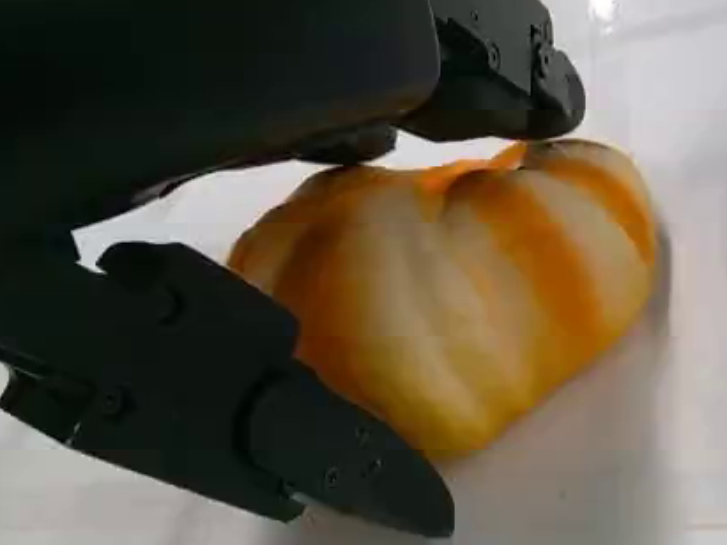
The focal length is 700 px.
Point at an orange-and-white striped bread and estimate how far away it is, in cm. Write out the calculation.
Pixel: (459, 289)
Edge pixels: (395, 168), (563, 383)
Size in pixels = √((563 − 395)² + (383 − 168)²) = 273 px
Physical size ≈ 5.7 cm
Depth = focal length × physical size / size in pixels = 700 × 5.7 / 273 = 14.6 cm
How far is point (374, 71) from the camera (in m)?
0.079
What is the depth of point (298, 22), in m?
0.071
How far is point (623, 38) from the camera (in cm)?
25.2
